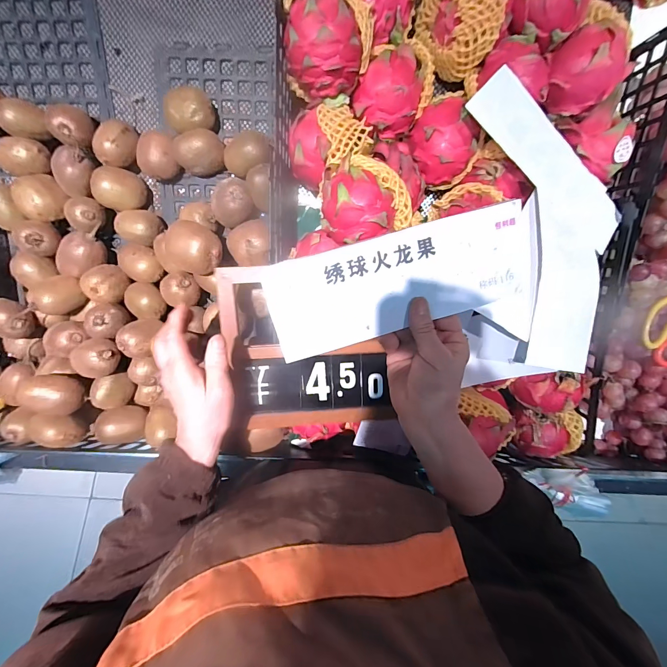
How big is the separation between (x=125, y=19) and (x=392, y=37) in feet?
1.221

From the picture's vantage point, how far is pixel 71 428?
1.553 ft

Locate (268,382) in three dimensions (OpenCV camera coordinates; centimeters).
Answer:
(-8.6, 6.5, 44.2)

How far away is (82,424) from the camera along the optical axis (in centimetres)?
48.5

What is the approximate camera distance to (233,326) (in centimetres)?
41.3

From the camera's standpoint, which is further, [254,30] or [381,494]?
[254,30]

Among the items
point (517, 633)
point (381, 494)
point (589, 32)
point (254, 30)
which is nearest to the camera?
point (517, 633)

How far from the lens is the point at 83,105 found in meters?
0.493

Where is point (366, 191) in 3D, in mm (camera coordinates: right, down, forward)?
(37, -160, 378)

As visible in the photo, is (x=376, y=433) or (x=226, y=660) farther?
(x=376, y=433)

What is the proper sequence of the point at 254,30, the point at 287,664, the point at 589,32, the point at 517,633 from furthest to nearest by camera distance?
1. the point at 254,30
2. the point at 589,32
3. the point at 517,633
4. the point at 287,664

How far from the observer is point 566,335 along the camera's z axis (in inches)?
16.70

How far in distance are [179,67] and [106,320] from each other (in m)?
0.377

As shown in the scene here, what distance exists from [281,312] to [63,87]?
51.8 cm

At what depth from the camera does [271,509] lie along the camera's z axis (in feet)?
0.973

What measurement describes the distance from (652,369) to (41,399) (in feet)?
2.886

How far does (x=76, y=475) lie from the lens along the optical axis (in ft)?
5.748

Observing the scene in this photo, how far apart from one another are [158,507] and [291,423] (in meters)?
0.184

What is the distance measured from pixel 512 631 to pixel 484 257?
0.280 metres

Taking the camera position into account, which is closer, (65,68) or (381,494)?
(381,494)

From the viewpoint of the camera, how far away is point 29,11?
1.521 feet

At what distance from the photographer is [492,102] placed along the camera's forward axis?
39.7cm

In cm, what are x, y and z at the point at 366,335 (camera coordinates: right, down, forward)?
(3.1, 0.1, 32.0)
